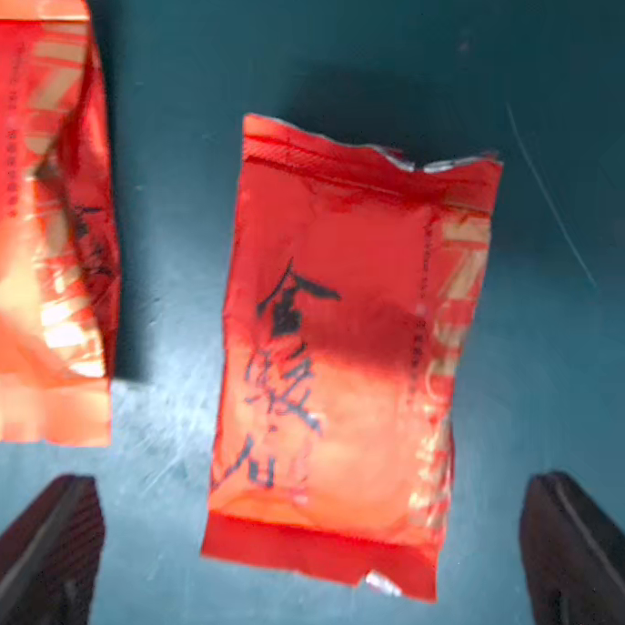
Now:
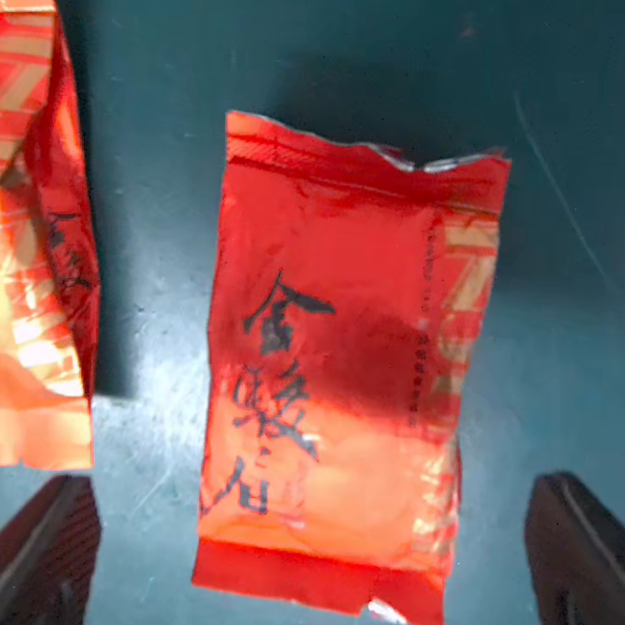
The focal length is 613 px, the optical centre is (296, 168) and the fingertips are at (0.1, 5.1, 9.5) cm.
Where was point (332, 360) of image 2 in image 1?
[337, 344]
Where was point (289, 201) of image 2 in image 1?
[300, 197]
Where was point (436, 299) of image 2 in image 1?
[432, 288]
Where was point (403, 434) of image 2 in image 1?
[401, 413]
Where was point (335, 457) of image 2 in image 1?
[337, 434]
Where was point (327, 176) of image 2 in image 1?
[335, 174]
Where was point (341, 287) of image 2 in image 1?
[346, 276]
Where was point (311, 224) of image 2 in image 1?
[319, 218]
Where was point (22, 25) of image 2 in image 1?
[58, 32]
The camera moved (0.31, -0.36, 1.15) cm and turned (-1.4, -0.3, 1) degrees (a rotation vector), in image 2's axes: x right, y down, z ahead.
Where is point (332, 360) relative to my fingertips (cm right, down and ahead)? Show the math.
In image 1: (337, 344)
Lens distortion: small
Without the rotation = (337, 344) rotated by (1.4, 0.3, -1) degrees = (343, 327)
Disparity in y = 327 - 360 = -33 px
Pixels from centre = 327 - 168 = 159 px
Depth = (focal length · move down - pixels from centre · move ahead) / disparity = (613 · (-0.36) - 159 · 1.15) / (-33) = (-220.68 - 182.85) / (-33) = -403.53 / (-33) = 12.2 cm
Right of the camera ≈ 0.7 cm
Down from the camera ≈ 3.6 cm
Offset = (right, down, depth) - fingertips = (0.7, 3.6, 12.2) - (0.1, 5.1, 9.5) = (0.6, -1.5, 2.7) cm
Between the fingers? no
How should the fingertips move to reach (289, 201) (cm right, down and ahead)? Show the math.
In image 1: (300, 197)
Lens distortion: small
Without the rotation = (300, 197) rotated by (1.4, 0.3, -1) degrees = (304, 182)
Disparity in y = 182 - 201 = -19 px
Pixels from centre = 182 - 168 = 14 px
Depth = (focal length · move down - pixels from centre · move ahead) / disparity = (613 · (-0.36) - 14 · 1.15) / (-19) = (-220.68 - 16.1) / (-19) = -236.78 / (-19) = 12.5 cm
Right of the camera = (x - centre x) · depth / focal length = (289 - 296) · 12.5 / 613 = -0.1 cm
Down from the camera = (y - centre y) · depth / focal length = (201 - 168) · 12.5 / 613 = 0.7 cm
Offset = (right, down, depth) - fingertips = (-0.1, 0.7, 12.5) - (0.1, 5.1, 9.5) = (-0.2, -4.4, 3.0) cm
Between the fingers? no
